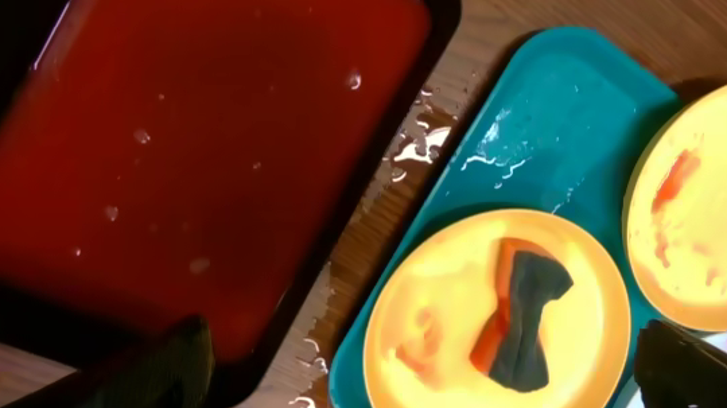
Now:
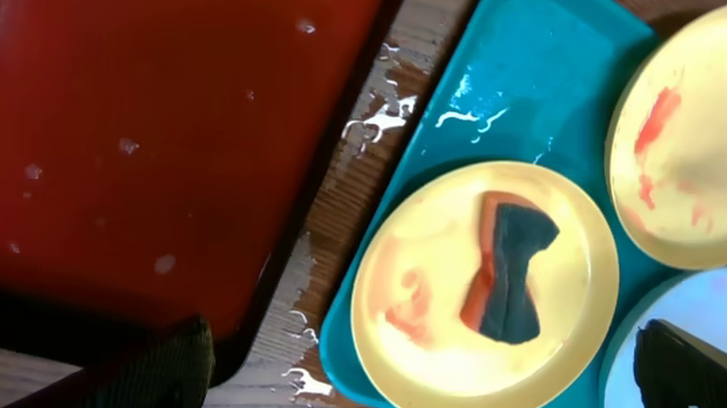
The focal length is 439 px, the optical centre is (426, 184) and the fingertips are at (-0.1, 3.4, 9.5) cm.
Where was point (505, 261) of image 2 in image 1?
[520, 308]
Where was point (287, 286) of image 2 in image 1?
[305, 313]
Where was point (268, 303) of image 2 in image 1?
[286, 330]
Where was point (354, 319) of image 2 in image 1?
[366, 353]
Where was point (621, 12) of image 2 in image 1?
[646, 75]
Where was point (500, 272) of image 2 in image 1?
[514, 318]
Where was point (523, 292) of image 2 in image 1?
[534, 340]
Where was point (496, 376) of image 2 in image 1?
out of view
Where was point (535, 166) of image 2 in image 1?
[553, 216]
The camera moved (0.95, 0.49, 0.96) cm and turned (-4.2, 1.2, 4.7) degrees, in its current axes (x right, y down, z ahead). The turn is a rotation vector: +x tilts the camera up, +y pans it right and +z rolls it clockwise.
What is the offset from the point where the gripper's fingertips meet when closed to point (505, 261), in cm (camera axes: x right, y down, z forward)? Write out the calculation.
Same point in image 1: (520, 308)
Lens distortion: small
Without the rotation = (520, 308) rotated by (4.2, -1.2, -4.7) degrees = (517, 266)
Parallax in x = 517 - 505 = 12 px
Pixels from centre = 517 - 426 = 91 px
Depth = (focal length * move right - pixels from centre * move ahead) / parallax = (439 * 0.95 - 91 * 0.96) / 12 = (417.05 - 87.36) / 12 = 329.69 / 12 = 27.5 cm
Right of the camera = (x - centre x) * depth / focal length = (505 - 426) * 27.5 / 439 = 4.9 cm
Down from the camera = (y - centre y) * depth / focal length = (261 - 184) * 27.5 / 439 = 4.8 cm
Offset = (right, down, depth) - fingertips = (4.9, 4.8, 27.5) - (-0.1, 3.4, 9.5) = (5.0, 1.4, 18.0) cm
Would closing now pinch that exact spot? no
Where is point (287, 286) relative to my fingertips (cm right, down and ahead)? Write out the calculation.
Same point in image 1: (305, 313)
Lens distortion: small
Without the rotation = (305, 313) rotated by (4.2, -1.2, -4.7) degrees = (307, 289)
Parallax in x = 307 - 287 = 20 px
Pixels from centre = 307 - 426 = -119 px
Depth = (focal length * move right - pixels from centre * move ahead) / parallax = (439 * 0.95 - (-119) * 0.96) / 20 = (417.05 - (-114.24)) / 20 = 531.29 / 20 = 26.6 cm
Right of the camera = (x - centre x) * depth / focal length = (287 - 426) * 26.6 / 439 = -8.4 cm
Down from the camera = (y - centre y) * depth / focal length = (286 - 184) * 26.6 / 439 = 6.2 cm
Offset = (right, down, depth) - fingertips = (-8.4, 6.2, 26.6) - (-0.1, 3.4, 9.5) = (-8.3, 2.8, 17.1) cm
Would closing now pinch that exact spot? no
